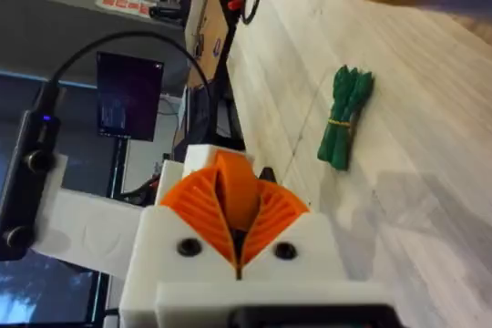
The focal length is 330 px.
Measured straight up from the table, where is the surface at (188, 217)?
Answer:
18.8 centimetres
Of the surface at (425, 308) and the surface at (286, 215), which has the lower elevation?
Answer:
the surface at (425, 308)
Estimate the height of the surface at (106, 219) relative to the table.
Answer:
22.5 centimetres
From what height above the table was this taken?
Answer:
21.1 centimetres
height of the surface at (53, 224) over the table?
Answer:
26.7 centimetres
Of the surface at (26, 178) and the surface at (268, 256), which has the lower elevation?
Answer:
the surface at (268, 256)
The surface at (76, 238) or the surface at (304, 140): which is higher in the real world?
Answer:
the surface at (76, 238)
